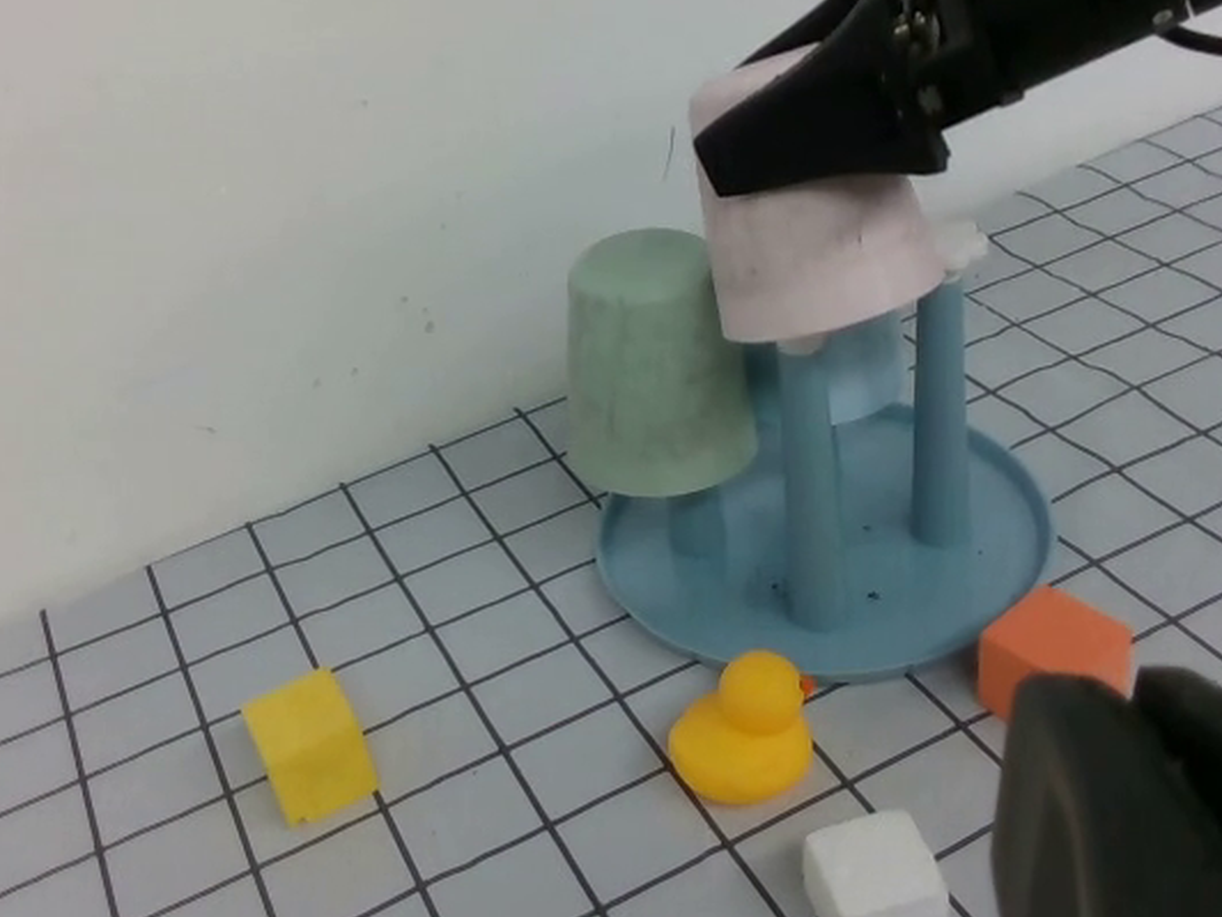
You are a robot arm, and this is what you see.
Is the yellow duck small enough across to fit a 4 centimeters opening? (yes/no) No.
What's the yellow cube seen at (302, 725)'s width in cm? Approximately 3.4 centimeters.
Estimate how far from the lens the yellow cube seen at (302, 725) is. (in cm) Approximately 50.3 centimeters.
What is the true 3D distance from the white cube seen at (874, 876) to the yellow duck seen at (740, 748) in cm? Approximately 7.4 centimeters.
How long is the yellow cube seen at (302, 725) in actual size in cm? Approximately 4.8 centimeters.
